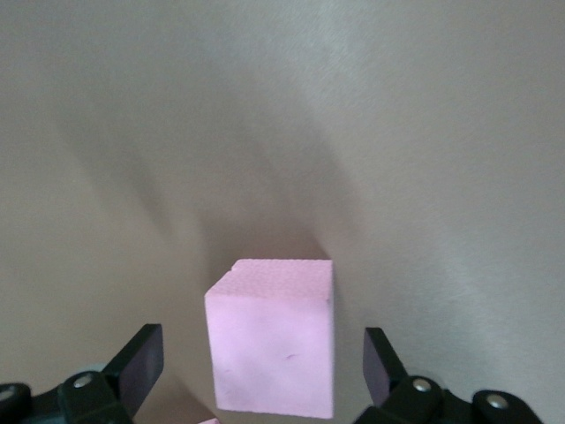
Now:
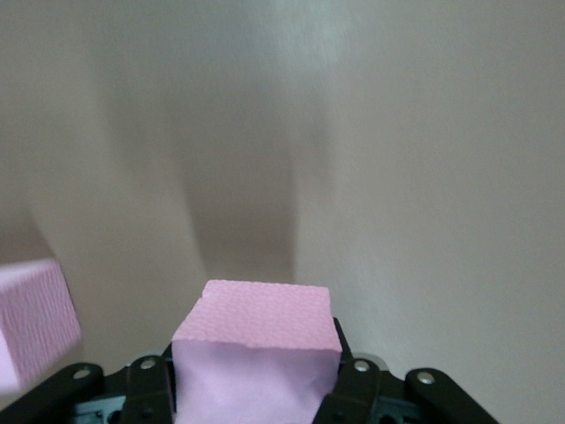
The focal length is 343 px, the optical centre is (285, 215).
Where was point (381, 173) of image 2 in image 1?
[540, 250]
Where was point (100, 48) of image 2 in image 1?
[204, 214]
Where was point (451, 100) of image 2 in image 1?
out of view
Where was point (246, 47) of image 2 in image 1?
[348, 167]
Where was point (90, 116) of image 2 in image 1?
[212, 278]
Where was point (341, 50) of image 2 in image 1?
[452, 137]
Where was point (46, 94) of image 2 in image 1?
[167, 271]
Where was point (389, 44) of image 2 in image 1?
[507, 112]
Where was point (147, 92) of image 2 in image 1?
[260, 241]
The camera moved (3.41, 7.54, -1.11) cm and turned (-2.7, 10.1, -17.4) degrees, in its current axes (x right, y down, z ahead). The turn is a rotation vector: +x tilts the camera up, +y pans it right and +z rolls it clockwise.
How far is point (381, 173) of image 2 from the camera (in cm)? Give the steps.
Same point in image 1: (540, 250)
Lens distortion: small
Without the rotation = (540, 250) rotated by (2.7, -10.1, 17.4) degrees = (439, 289)
Shift in y = 289 - 173 = 116 px
Pixels from centre = 289 - 215 = 74 px
Depth = (focal length * move down - pixels from centre * move ahead) / shift = (343 * 7.54 - 74 * (-1.11)) / 116 = (2586.22 - (-82.14)) / 116 = 2668.36 / 116 = 23.0 cm
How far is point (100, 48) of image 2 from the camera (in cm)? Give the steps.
Same point in image 1: (204, 214)
Lens distortion: small
Without the rotation = (204, 214) rotated by (2.7, -10.1, 17.4) degrees = (144, 162)
Shift in y = 162 - 48 = 114 px
Pixels from centre = 162 - 215 = -53 px
Depth = (focal length * move down - pixels from centre * move ahead) / shift = (343 * 7.54 - (-53) * (-1.11)) / 114 = (2586.22 - 58.83) / 114 = 2527.39 / 114 = 22.2 cm
